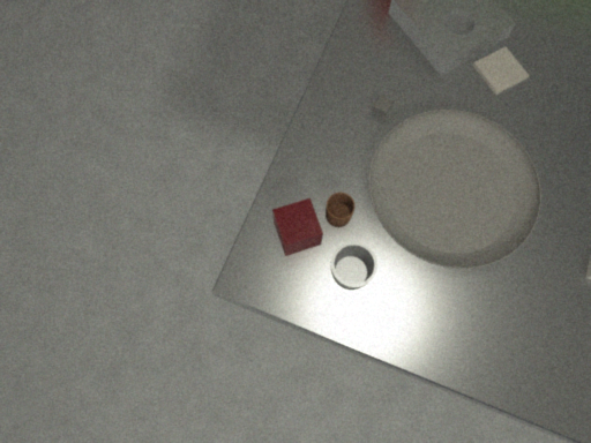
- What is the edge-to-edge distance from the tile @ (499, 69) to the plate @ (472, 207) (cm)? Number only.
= 5.9
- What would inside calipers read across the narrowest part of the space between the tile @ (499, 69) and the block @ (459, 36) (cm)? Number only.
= 1.0
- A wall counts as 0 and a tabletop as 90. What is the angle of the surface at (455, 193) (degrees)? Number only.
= 90
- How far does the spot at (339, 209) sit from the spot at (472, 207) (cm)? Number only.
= 16.9
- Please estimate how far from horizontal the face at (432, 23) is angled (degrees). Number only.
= 0
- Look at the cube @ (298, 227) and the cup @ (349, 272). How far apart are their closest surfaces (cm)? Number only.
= 2.3
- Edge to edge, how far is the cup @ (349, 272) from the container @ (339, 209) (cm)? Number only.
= 3.0
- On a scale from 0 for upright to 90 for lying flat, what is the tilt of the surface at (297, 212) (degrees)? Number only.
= 90
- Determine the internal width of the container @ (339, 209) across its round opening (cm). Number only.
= 3.2
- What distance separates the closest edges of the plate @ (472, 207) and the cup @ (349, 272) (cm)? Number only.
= 3.5
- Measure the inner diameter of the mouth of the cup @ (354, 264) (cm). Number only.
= 4.7
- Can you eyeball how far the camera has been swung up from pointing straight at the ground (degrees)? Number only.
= 19
